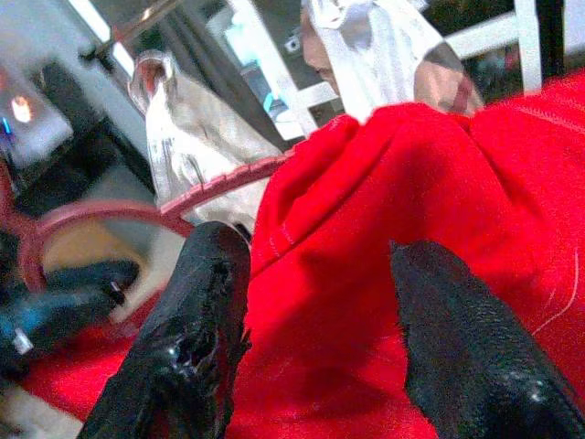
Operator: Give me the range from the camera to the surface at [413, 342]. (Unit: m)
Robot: Close to 0.084 m.
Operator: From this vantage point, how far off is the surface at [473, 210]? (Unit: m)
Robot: It's 0.117 m away.
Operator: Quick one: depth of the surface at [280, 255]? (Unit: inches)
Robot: Depth: 5.3 in.
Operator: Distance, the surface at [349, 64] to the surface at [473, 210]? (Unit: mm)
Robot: The distance is about 484 mm.
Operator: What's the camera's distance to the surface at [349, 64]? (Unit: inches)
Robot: That's 21.5 in.
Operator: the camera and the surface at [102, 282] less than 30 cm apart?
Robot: yes
